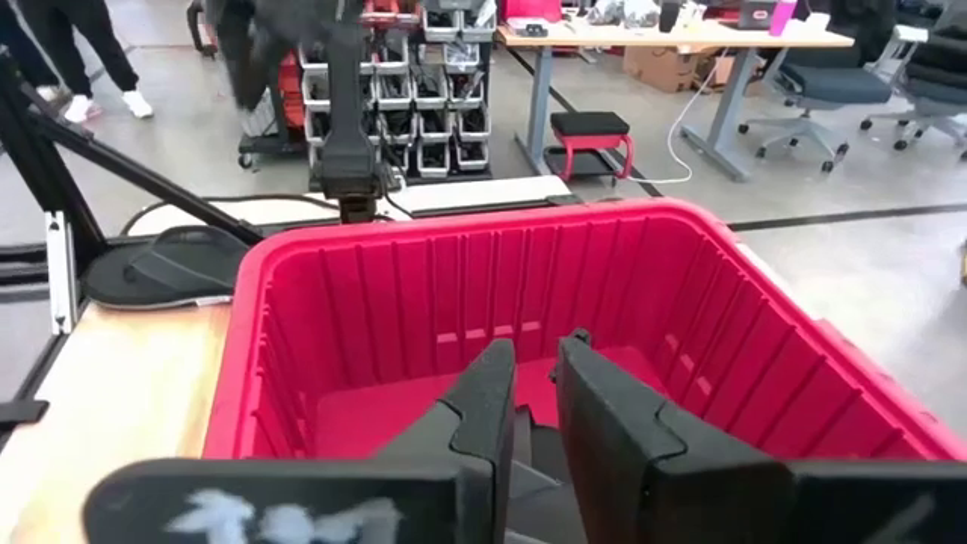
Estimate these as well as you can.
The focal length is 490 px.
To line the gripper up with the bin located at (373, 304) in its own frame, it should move 121 mm to the left and 140 mm down.
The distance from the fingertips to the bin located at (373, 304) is 393 mm.
